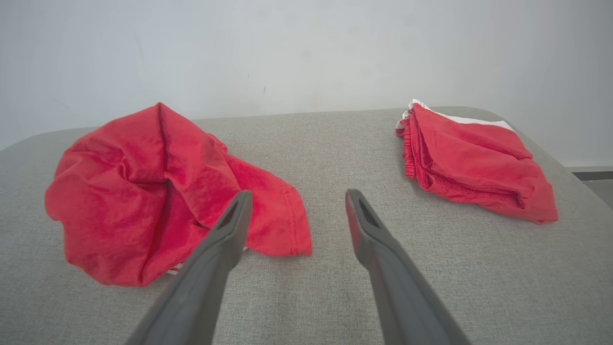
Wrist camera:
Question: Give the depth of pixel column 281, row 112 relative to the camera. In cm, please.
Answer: 62.0 centimetres

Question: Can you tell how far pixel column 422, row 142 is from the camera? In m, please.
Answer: 0.267 metres

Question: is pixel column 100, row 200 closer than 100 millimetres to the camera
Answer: no

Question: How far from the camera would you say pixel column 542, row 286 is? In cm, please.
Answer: 18.9 centimetres

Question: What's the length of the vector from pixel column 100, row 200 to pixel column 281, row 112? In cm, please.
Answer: 49.6 centimetres

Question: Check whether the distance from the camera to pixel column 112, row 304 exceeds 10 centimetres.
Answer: yes

